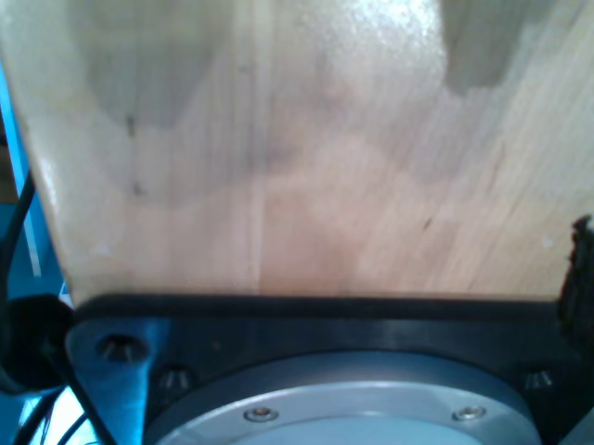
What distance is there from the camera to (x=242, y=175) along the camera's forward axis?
109mm

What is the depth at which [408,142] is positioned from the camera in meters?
0.11

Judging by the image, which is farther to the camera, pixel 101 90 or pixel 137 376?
pixel 137 376

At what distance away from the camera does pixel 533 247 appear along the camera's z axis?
0.13 m

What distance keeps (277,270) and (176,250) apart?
23mm

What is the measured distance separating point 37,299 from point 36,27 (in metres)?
0.08

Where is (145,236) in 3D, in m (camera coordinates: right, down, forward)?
(-0.031, 0.002, 0.119)

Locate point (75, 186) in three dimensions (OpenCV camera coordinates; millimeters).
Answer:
(-42, -8, 109)

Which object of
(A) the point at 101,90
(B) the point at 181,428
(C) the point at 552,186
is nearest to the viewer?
(A) the point at 101,90

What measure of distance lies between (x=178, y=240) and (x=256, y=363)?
3.8 centimetres

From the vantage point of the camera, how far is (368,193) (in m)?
0.11

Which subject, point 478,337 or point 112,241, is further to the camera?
point 478,337

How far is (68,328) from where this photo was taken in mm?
132

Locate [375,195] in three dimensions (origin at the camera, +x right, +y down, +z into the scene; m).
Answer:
(0.016, -0.006, 0.115)

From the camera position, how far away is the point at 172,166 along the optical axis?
0.349 ft

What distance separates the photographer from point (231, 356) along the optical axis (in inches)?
5.54

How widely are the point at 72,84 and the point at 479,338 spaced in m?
0.11

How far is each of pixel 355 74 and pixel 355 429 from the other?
0.284ft

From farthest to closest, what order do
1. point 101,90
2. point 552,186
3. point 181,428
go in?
point 181,428 > point 552,186 > point 101,90

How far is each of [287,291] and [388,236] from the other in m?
0.03

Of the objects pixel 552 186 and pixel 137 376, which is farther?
pixel 137 376

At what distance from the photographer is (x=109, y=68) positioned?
9.2cm

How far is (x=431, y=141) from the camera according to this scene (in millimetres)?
106
